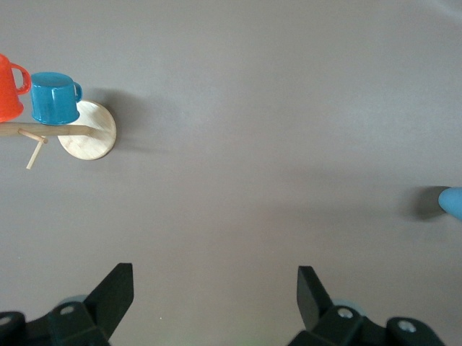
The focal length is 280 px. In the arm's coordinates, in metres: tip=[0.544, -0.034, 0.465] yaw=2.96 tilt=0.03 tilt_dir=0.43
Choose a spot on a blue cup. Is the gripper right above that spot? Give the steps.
Blue cup: pixel (55, 94)
Where the gripper would land: (234, 181)
Offset right in the image ≈ -0.286 m
Offset up in the image ≈ 0.168 m
Image right, in the arm's axes = (cos(yaw), sin(yaw)) = (cos(2.96), sin(2.96)) = (-0.984, 0.181)
Image up, in the arm's axes = (-sin(yaw), cos(yaw)) = (-0.181, -0.984)
Move = offset right · image right + offset up · image up = -0.286 · (-0.984, 0.181) + 0.168 · (-0.181, -0.984) = (0.251, -0.217) m
Target = tip + move = (0.544, -0.034) + (0.251, -0.217) = (0.795, -0.251) m
Length of the move = √(0.251² + (-0.217)²) = 0.332 m
Lined up (within 0.02 m)? 0.332 ≥ 0.02, so no
